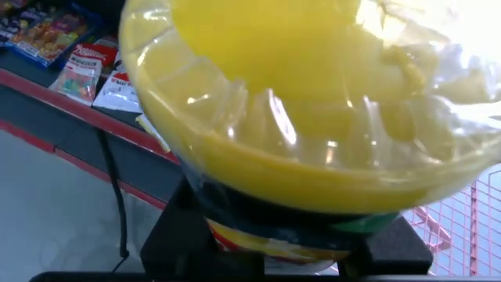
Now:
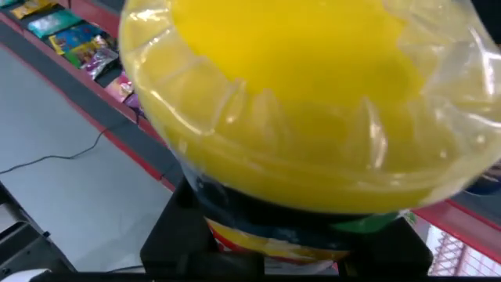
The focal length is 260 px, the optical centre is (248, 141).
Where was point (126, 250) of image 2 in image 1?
[17, 239]
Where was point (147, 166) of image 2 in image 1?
[36, 139]
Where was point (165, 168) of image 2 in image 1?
[59, 137]
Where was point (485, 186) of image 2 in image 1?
out of view
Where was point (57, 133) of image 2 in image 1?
out of view
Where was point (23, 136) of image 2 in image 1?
out of view
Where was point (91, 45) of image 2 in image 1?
out of view
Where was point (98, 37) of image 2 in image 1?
out of view
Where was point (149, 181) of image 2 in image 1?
[43, 157]
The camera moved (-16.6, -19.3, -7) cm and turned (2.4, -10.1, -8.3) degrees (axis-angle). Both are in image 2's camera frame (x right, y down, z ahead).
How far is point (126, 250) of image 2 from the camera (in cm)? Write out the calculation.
Same point in image 1: (17, 239)
Lens distortion: small
Without the rotation = (17, 239) rotated by (-2.4, 10.1, 8.3) degrees = (76, 211)
Shift in x = 76 − 126 = -50 px
Pixels from centre = 76 − 248 = -172 px
Depth = (focal length × move right − pixels from centre × move ahead) / shift = (260 × (-16.6) − (-172) × (-7)) / (-50) = (-4316 − 1204) / (-50) = -5520 / (-50) = 110.4 cm
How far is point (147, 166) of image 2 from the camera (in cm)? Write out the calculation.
Same point in image 1: (36, 139)
Lens distortion: small
Without the rotation = (36, 139) rotated by (-2.4, 10.1, 8.3) degrees = (105, 125)
Shift in x = 105 − 147 = -42 px
Pixels from centre = 105 − 248 = -143 px
Depth = (focal length × move right − pixels from centre × move ahead) / shift = (260 × (-16.6) − (-143) × (-7)) / (-42) = (-4316 − 1001) / (-42) = -5317 / (-42) = 126.6 cm
